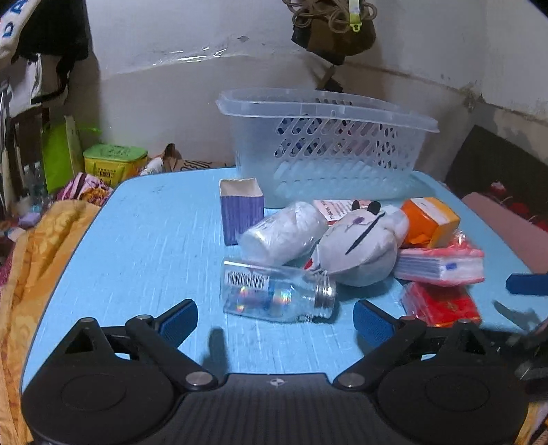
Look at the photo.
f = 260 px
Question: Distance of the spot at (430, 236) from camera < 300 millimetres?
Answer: yes

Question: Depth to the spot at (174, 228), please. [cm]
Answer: 26.6

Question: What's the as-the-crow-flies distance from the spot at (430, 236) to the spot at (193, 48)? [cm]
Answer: 99.7

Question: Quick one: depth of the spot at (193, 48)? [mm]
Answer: 782

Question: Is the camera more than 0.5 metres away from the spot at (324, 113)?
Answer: no

